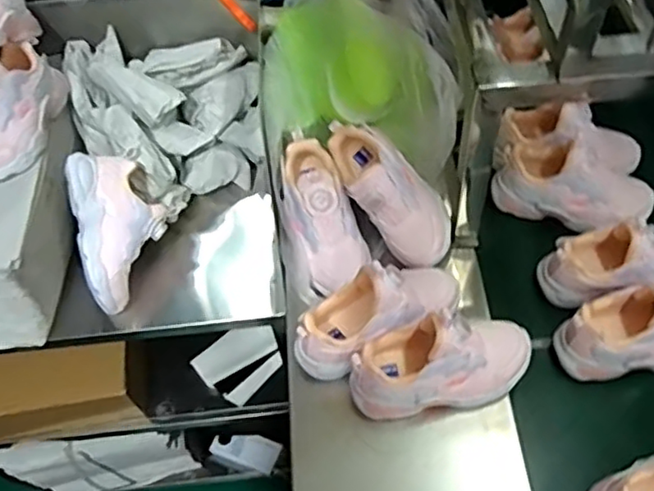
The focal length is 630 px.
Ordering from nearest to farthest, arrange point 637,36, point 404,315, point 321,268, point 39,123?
point 637,36
point 404,315
point 321,268
point 39,123

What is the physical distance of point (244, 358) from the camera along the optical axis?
3.642 feet

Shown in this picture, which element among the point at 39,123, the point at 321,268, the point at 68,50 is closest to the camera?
the point at 321,268

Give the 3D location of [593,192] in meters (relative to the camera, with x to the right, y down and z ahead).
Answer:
(0.345, -0.069, 0.798)

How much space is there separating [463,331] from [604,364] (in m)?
0.191

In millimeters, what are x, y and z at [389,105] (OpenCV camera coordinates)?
(78, -174, 781)

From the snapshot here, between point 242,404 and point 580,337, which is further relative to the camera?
point 242,404

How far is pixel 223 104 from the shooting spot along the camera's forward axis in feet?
2.982

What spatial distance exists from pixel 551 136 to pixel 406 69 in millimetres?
213

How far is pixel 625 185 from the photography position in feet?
2.623

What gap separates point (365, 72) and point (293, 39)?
14.5 cm

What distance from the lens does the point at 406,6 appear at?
3.034ft

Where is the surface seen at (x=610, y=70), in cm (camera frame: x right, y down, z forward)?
(26.2, -16.2, 57.1)

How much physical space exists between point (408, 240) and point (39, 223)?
44.2 centimetres

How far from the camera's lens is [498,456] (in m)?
0.640

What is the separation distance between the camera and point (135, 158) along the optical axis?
820 mm

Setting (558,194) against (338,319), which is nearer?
(338,319)

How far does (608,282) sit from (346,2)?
49.9 cm

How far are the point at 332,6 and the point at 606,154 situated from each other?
16.59 inches

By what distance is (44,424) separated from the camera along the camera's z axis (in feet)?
3.423

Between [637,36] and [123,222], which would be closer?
[637,36]

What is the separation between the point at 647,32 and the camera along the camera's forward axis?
0.562m

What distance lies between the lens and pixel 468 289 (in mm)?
789
